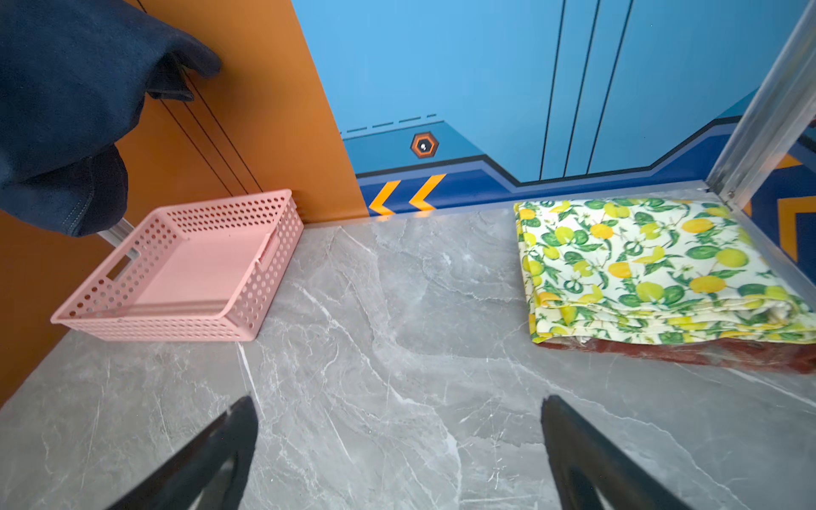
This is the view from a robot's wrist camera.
With image x growing to the right, if the target is the denim skirt @ [66, 88] and the gripper is at the rust-red skirt @ [706, 353], is the error (target x minus gripper x) positive or negative?

Negative.

If the camera image were accidentally flipped horizontally once, which side of the gripper would the denim skirt @ [66, 88] be on, left or right?

Right.

Which way should I slide the picture under the crop box to centre the rust-red skirt @ [706, 353], left or right?

Left.

With y measured upward from the image's bottom edge, which of the lemon-print skirt @ [640, 264] or the denim skirt @ [66, 88] comes first when sorting by y descending?

The denim skirt.

